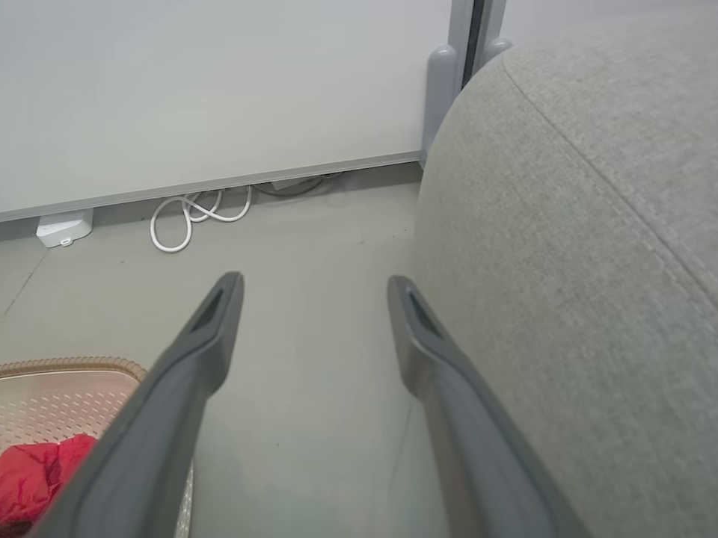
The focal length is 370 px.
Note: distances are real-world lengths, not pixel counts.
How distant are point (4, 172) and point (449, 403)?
2.565ft

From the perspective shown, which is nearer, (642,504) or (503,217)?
(642,504)

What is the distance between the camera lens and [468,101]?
262 millimetres

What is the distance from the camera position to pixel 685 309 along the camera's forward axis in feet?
0.383

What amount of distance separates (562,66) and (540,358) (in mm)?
164

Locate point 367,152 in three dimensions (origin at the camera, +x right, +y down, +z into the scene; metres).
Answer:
(0.013, -0.196, 0.615)

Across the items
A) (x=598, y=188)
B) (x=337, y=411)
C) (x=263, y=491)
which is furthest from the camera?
(x=337, y=411)

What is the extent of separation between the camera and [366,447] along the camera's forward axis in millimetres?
399

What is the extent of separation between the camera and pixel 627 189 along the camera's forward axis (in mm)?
147

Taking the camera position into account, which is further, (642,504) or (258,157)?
(258,157)

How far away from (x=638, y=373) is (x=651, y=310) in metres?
0.021

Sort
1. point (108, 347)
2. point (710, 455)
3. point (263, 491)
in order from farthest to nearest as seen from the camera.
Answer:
point (108, 347)
point (263, 491)
point (710, 455)

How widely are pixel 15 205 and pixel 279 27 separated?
0.565 metres

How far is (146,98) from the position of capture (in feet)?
1.600

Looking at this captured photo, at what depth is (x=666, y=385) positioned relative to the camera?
114 millimetres

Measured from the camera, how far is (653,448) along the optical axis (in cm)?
11.3

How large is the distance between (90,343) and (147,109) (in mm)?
354

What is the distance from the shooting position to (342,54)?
492 millimetres

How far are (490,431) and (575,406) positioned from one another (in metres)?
0.098

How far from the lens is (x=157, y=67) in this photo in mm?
460

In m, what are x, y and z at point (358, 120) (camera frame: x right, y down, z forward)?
(-0.001, -0.231, 0.568)

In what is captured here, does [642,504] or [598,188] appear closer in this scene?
[642,504]

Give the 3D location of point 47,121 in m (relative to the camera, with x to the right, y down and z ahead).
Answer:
(-0.463, -0.222, 0.482)
